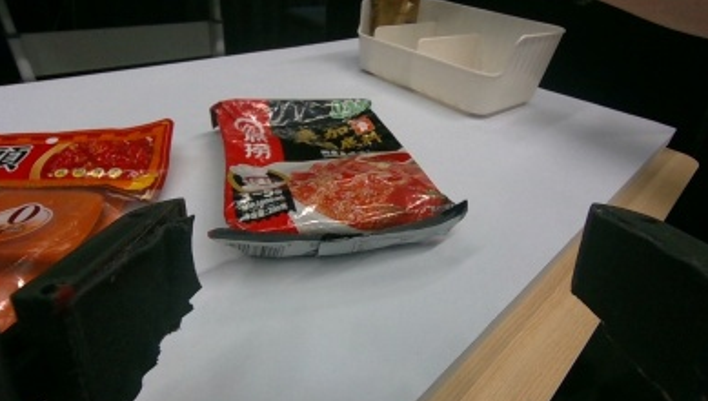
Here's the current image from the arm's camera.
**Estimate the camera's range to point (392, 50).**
49.8 cm

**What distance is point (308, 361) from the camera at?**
18.3 cm

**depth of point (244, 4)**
232.6 cm

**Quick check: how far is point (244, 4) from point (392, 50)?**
218.4 cm

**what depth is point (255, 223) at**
21.0 cm

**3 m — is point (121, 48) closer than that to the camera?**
Yes

